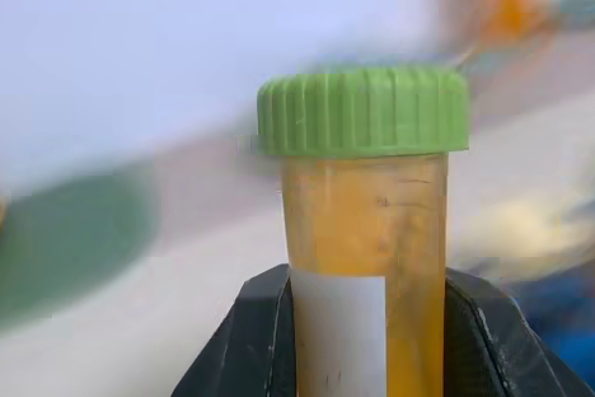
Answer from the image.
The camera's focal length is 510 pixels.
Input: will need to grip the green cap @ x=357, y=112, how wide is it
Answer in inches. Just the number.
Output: 0.5
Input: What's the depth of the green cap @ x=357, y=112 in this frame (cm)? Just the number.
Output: 6.7
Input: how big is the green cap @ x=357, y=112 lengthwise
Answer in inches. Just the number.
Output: 1.2
